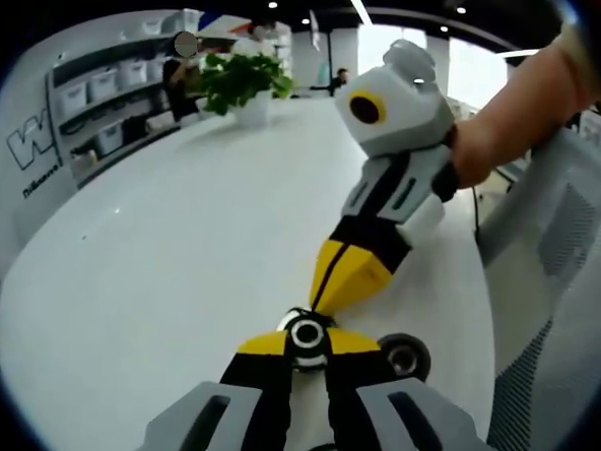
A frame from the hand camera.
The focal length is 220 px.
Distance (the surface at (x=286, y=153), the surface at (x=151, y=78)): 214.2 centimeters
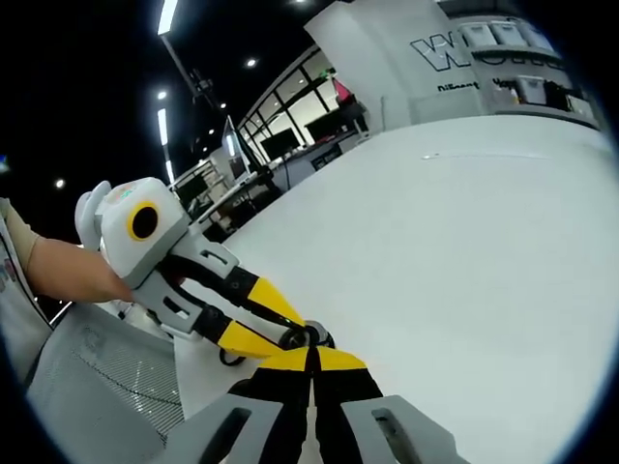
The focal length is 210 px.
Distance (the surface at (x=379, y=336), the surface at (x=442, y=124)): 80.9 centimeters
